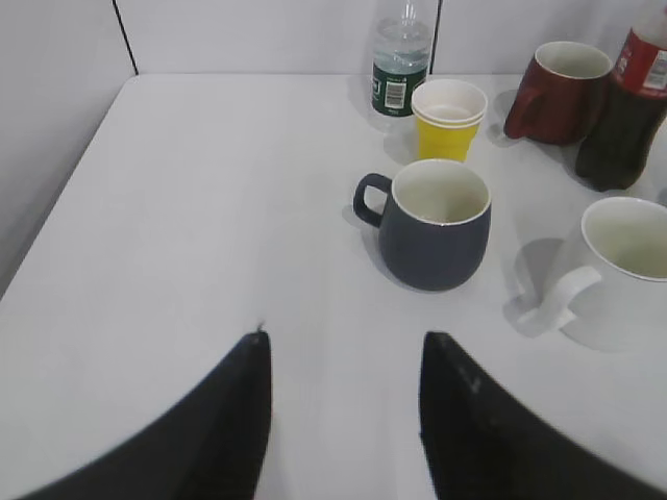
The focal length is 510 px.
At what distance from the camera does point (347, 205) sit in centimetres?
50.1

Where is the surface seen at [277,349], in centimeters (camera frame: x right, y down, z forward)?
(-4.3, 8.9, 39.1)

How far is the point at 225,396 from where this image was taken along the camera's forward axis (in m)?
0.087

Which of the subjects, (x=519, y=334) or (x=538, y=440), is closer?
(x=538, y=440)

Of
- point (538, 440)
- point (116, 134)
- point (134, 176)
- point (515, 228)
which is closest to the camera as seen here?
point (538, 440)

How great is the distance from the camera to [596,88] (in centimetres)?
50.7

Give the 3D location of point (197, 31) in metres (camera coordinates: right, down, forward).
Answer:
(-0.169, -0.250, 0.642)

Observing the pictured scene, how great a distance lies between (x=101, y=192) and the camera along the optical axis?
517 millimetres

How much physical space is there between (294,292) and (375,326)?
0.244 ft

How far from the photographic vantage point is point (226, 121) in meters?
0.603

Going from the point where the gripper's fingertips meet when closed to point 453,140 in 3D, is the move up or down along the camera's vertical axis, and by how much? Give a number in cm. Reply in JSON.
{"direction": "up", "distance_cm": 12.2}

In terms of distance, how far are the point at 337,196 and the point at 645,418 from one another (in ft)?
1.013

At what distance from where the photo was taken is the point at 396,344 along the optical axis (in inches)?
15.48

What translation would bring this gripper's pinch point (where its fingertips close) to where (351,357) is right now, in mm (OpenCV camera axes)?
(11, 59, 265)

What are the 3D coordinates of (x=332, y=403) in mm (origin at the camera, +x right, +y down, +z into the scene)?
(-1, 120, 361)

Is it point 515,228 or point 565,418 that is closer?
point 565,418

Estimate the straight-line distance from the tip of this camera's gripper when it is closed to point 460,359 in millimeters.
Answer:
30

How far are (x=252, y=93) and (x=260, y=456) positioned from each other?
589mm

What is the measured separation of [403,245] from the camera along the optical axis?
40.6cm

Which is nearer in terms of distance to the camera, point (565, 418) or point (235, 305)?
point (565, 418)

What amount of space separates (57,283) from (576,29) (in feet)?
2.088

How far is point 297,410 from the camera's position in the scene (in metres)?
0.358

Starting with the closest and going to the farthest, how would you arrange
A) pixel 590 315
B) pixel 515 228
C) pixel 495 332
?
pixel 590 315 < pixel 495 332 < pixel 515 228

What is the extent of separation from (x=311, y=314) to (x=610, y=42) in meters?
0.525

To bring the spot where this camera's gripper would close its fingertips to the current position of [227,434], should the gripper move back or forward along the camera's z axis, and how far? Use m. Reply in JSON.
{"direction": "back", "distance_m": 0.040}

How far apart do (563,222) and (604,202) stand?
112 mm

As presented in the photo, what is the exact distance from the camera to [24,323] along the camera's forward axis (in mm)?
409
